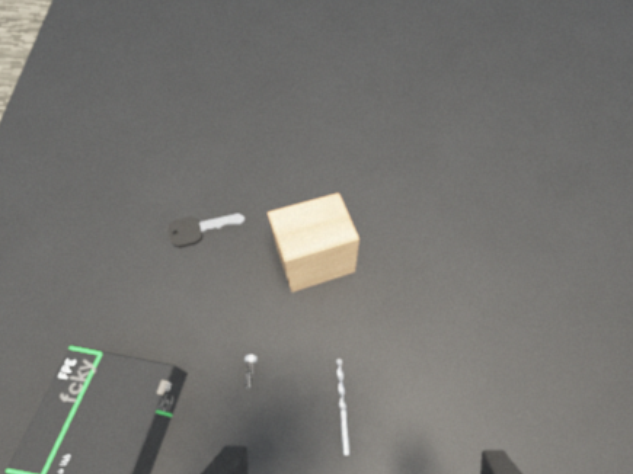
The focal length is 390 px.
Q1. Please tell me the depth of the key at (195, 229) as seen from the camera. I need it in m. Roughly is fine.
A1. about 0.29 meters

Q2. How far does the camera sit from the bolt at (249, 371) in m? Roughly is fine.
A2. about 0.24 meters

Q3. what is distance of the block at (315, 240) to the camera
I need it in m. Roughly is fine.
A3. about 0.23 meters

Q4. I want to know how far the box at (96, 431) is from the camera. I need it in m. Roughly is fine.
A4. about 0.21 meters

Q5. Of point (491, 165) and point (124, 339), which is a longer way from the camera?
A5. point (491, 165)

